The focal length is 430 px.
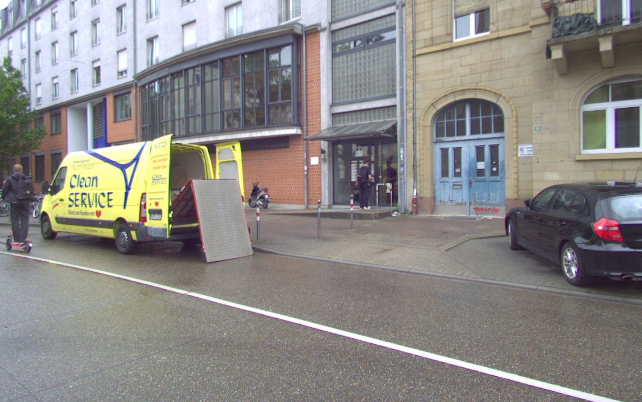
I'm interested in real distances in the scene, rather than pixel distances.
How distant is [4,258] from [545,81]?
1391 cm

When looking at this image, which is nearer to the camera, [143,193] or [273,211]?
[143,193]

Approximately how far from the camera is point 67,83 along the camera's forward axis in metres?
31.7

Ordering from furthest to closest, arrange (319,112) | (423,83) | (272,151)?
1. (272,151)
2. (319,112)
3. (423,83)

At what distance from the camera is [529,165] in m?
12.6

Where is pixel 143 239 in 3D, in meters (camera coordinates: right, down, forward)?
(-3.72, 0.77, 8.86)

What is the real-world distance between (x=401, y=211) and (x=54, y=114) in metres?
31.4

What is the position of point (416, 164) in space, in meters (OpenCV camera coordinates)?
(3.23, -1.20, 14.67)

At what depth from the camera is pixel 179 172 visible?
1103 cm

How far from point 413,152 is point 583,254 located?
352 inches

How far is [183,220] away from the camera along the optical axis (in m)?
9.65

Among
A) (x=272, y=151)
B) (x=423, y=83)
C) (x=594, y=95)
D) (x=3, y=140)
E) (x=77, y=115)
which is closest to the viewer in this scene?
(x=594, y=95)

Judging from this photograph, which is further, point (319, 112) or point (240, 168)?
point (319, 112)

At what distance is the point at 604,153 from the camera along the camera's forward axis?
1110 cm

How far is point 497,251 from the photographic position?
8.89 metres

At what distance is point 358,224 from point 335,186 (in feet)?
15.5

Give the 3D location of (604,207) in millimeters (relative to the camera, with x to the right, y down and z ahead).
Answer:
(3725, 70, 5805)

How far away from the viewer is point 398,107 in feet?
49.1

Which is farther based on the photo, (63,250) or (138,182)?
(63,250)

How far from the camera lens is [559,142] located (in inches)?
461

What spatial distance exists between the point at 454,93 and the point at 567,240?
322 inches

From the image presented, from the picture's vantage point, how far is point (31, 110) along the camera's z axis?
3651 centimetres

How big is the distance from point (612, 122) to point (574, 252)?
6654mm
